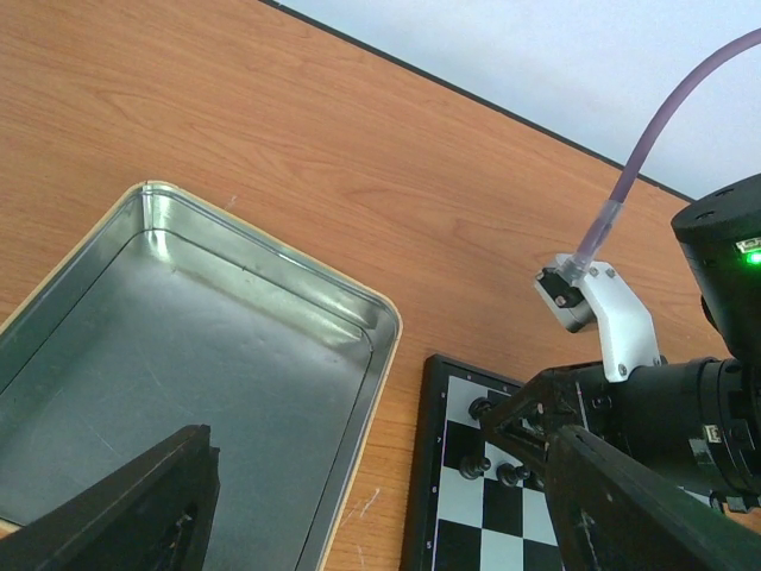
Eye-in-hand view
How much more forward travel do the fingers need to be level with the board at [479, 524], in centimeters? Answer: 13.4cm in the pointing direction.
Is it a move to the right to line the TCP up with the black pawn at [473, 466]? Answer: yes
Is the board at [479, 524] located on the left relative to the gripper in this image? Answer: no
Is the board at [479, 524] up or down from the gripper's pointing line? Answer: To aim directly at the board at [479, 524], the end effector must shift, in its own frame, down.
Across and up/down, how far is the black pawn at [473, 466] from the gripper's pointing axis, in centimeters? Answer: The gripper should go 6.0cm to the right and 16.3cm down.
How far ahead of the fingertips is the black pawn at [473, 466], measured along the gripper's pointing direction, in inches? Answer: Roughly 6.1in.
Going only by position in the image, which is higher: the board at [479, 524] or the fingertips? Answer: In the image, the fingertips appear higher than the board at [479, 524].
